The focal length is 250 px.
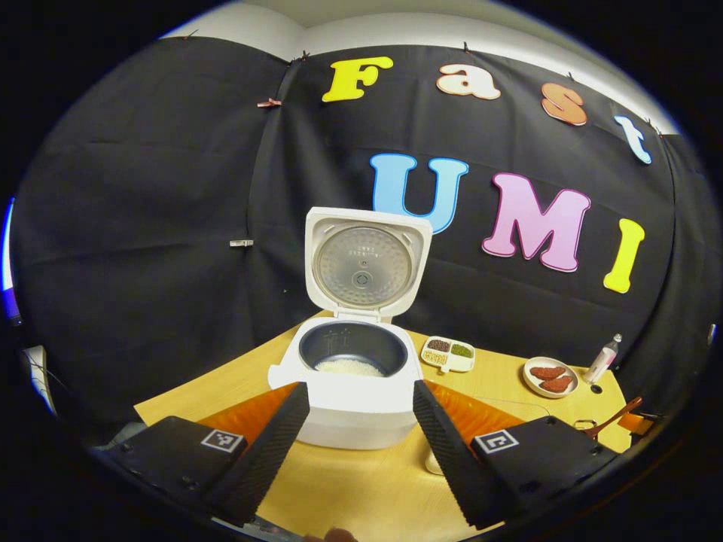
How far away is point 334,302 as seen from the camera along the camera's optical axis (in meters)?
0.51

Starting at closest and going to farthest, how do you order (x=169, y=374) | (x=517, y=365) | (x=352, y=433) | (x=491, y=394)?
(x=352, y=433) < (x=491, y=394) < (x=517, y=365) < (x=169, y=374)

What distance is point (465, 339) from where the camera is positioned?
0.76 metres

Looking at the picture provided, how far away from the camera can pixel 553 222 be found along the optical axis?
56.5cm

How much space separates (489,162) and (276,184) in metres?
0.81

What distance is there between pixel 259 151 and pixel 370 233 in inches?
31.31

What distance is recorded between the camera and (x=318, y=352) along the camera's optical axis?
0.48 metres

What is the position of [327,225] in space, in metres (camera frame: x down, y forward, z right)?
(-0.098, 0.442, -0.063)

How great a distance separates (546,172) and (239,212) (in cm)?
114.5

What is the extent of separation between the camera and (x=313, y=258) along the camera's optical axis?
47.8 cm

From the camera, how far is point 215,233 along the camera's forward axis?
0.80 meters

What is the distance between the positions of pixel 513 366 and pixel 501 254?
0.40 m

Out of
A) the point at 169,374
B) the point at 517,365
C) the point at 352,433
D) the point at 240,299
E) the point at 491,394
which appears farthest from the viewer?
the point at 240,299

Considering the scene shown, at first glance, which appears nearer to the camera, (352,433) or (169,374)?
(352,433)

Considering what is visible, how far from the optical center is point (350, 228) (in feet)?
1.45

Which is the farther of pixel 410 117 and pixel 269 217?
pixel 269 217

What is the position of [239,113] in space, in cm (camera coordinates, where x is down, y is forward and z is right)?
(-74.7, 69.2, -49.7)

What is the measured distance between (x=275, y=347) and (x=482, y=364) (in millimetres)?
596

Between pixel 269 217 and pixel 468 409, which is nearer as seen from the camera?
pixel 468 409

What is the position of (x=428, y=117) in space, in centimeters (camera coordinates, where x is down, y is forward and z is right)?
(-60.3, 65.0, 23.3)

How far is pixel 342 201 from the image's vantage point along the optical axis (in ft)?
2.77

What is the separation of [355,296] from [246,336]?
746mm

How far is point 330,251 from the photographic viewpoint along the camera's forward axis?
18.48 inches
